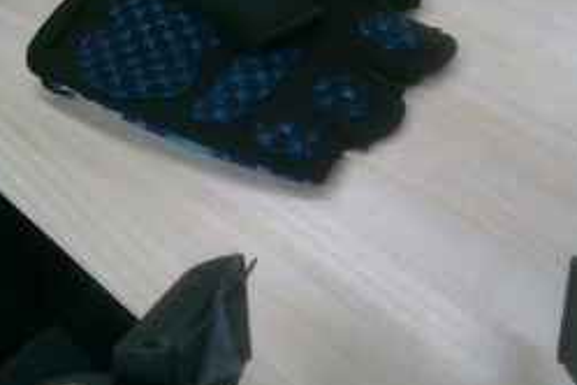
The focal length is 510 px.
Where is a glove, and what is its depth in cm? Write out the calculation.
Position in the image: (286, 103)
Edge pixels: (42, 78), (420, 78)
Size in the image = 420 - 42 = 378 px
Real size ~ 11.8 cm
Depth = focal length * real size / size in the image = 510 * 11.8 / 378 = 15.9 cm
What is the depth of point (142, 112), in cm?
14.8
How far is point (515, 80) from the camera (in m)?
0.152
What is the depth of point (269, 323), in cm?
12.8
